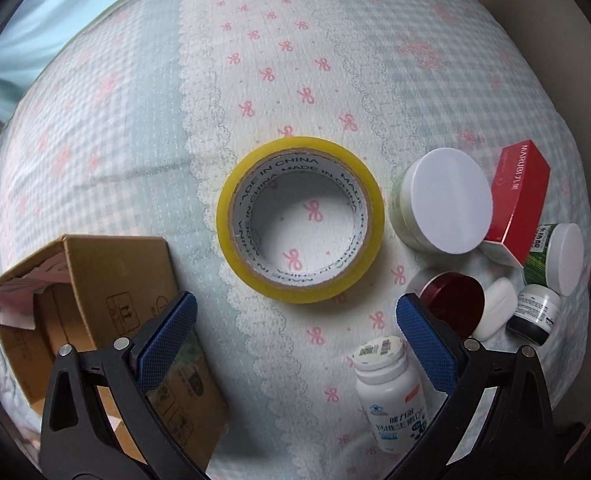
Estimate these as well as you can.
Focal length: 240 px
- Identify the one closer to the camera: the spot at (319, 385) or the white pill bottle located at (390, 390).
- the white pill bottle located at (390, 390)
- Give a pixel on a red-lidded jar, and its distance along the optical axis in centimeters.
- (453, 304), 12.1 cm
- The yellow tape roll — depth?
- 15.9 cm
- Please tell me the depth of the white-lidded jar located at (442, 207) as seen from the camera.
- 12.0 cm
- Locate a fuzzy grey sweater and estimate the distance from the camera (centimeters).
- not in this picture
